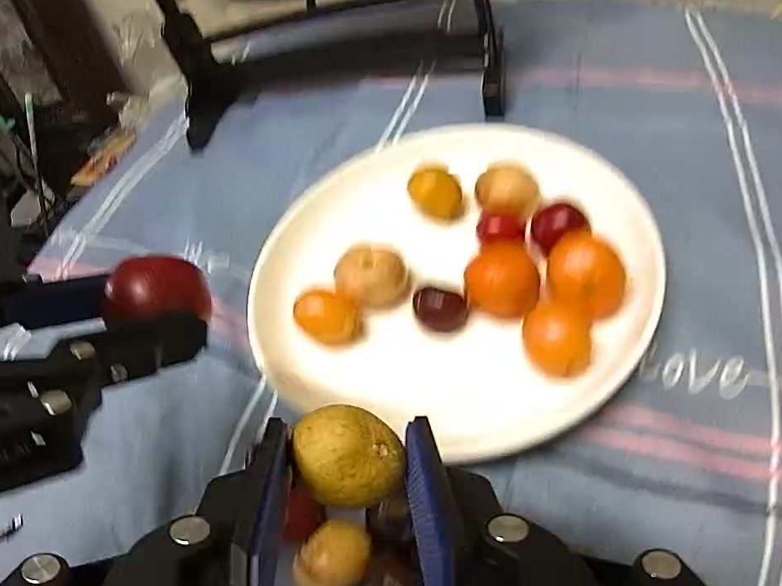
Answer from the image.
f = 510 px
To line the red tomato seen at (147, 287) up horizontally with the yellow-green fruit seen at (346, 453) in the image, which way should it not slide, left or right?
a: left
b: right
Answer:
a
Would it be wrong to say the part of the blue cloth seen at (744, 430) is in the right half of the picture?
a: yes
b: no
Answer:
b
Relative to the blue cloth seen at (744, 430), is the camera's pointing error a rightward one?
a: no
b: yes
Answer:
a
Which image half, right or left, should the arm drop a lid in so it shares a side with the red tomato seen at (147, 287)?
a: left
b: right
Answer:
a
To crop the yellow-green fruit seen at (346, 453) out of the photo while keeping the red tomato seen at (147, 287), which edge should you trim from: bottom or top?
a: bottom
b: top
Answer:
a
